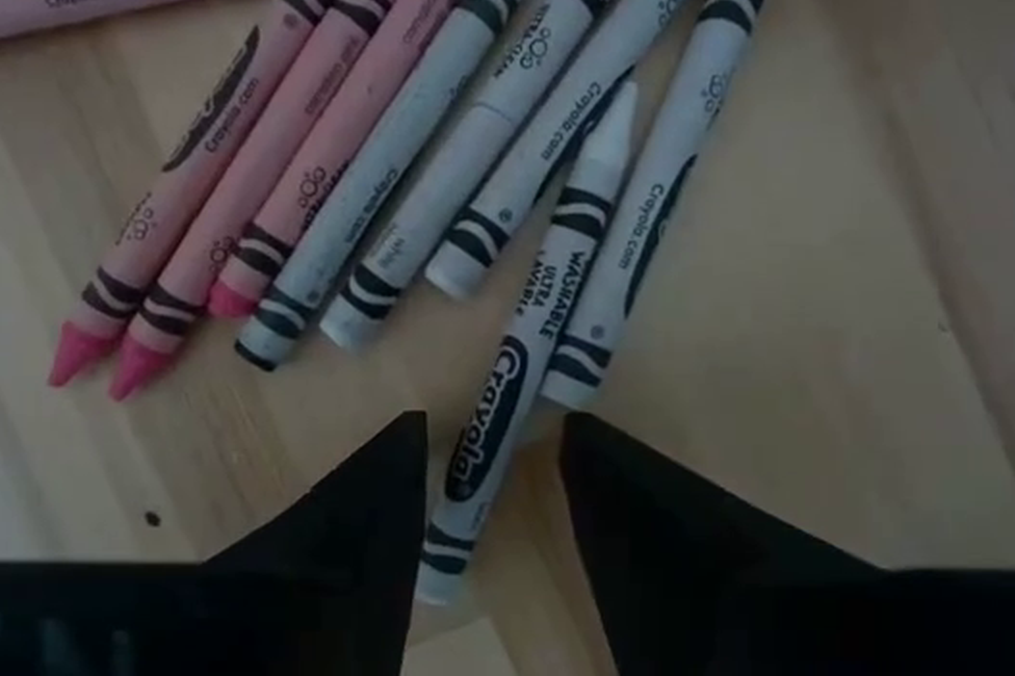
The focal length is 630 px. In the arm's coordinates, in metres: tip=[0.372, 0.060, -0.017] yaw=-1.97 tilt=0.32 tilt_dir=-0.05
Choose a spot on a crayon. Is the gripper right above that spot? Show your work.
Crayon: pixel (492, 436)
Going straight down, the gripper lands at: (504, 443)
Error right in the picture ≈ -0.001 m
Error up in the picture ≈ 0.005 m
Picture right, in the arm's axes = (cos(yaw), sin(yaw)) = (cos(-1.97), sin(-1.97)) = (-0.389, -0.921)
Picture up, in the arm's axes = (-sin(yaw), cos(yaw)) = (0.921, -0.389)
Move = error right × picture right + error up × picture up = -0.001 × (-0.389, -0.921) + 0.005 × (0.921, -0.389) = (0.005, -0.001) m
New position = tip + move = (0.372, 0.060) + (0.005, -0.001) = (0.377, 0.059) m
Length of the move = √(0.005² + (-0.001)²) = 0.005 m
Lined up (within 0.02 m)? 0.005 < 0.02, so yes
